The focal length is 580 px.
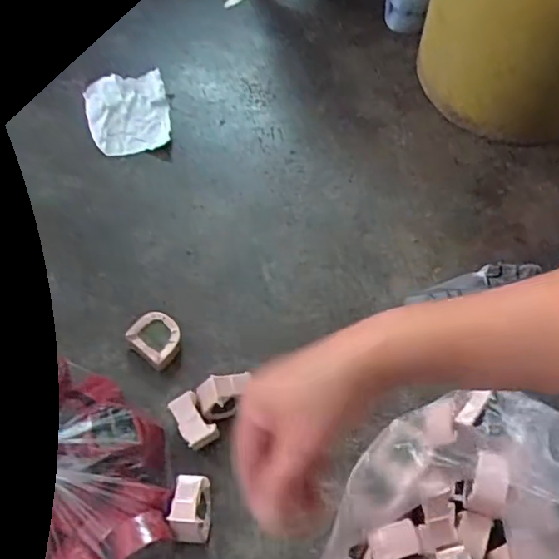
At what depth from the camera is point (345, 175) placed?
0.688m

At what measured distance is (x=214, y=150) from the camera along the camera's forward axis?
2.261 feet

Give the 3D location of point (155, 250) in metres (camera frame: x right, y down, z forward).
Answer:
(-0.135, -0.031, 0.633)

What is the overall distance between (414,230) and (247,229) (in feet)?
0.623

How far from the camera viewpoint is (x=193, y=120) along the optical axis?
0.712 m

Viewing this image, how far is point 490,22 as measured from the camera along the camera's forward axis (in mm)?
625

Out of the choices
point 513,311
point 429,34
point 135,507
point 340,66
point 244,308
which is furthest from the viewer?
point 340,66

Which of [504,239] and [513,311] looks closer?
[513,311]

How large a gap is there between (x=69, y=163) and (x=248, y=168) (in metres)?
0.206

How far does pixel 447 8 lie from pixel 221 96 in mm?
282

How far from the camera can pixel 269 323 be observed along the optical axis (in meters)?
0.602

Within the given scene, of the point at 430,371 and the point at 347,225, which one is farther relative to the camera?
the point at 347,225

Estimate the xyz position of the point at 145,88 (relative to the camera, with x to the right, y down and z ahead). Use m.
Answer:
(-0.167, -0.237, 0.719)

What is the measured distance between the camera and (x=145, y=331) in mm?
564

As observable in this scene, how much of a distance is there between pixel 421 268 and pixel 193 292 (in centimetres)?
24.8

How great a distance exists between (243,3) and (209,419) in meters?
0.561

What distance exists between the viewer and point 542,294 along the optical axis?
0.322m

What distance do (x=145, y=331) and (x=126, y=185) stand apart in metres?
0.200

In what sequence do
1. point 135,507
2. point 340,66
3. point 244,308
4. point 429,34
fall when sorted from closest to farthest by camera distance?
point 135,507 < point 244,308 < point 429,34 < point 340,66

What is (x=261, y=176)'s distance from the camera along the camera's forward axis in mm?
682

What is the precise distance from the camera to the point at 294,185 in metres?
0.680

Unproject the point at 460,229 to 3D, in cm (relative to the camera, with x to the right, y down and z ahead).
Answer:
(20.9, -5.8, 66.8)

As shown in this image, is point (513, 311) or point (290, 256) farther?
point (290, 256)
